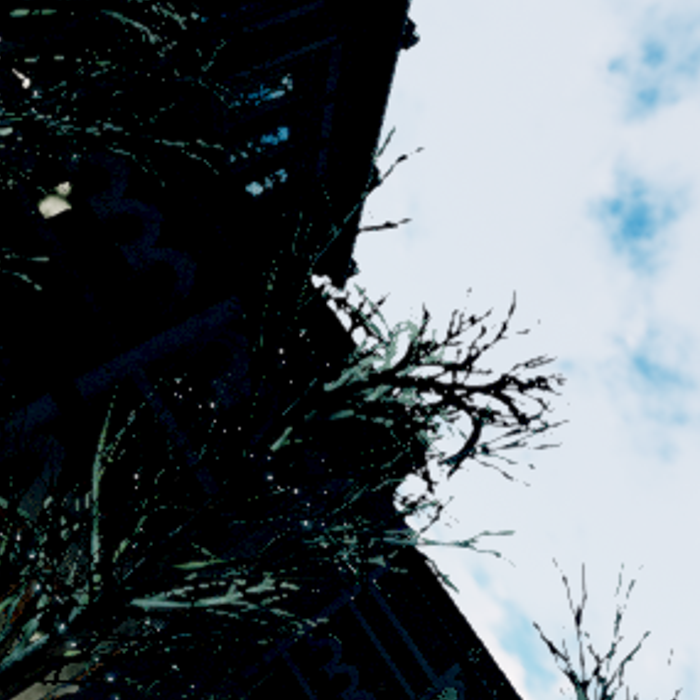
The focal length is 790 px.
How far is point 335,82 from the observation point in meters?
15.8

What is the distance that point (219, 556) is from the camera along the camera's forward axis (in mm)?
10613

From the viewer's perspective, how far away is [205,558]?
1002 cm

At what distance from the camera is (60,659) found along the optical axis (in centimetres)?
701

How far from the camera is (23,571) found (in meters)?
8.83

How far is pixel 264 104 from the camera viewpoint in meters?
15.3

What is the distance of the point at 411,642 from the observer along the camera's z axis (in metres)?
26.6

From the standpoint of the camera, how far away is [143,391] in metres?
11.6

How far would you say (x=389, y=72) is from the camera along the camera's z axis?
602 inches
